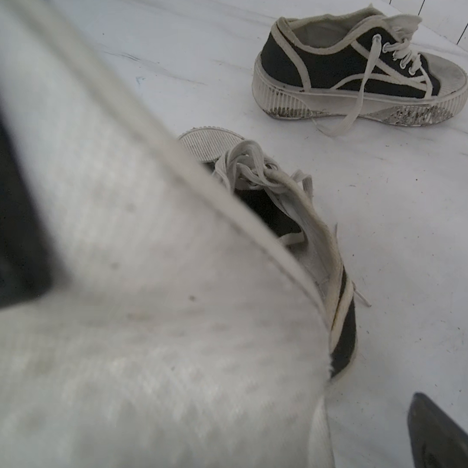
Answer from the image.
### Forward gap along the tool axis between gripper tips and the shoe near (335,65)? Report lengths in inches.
10.6 in

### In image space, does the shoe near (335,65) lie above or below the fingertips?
above

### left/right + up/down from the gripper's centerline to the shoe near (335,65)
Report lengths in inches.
2.2 in right, 4.3 in up

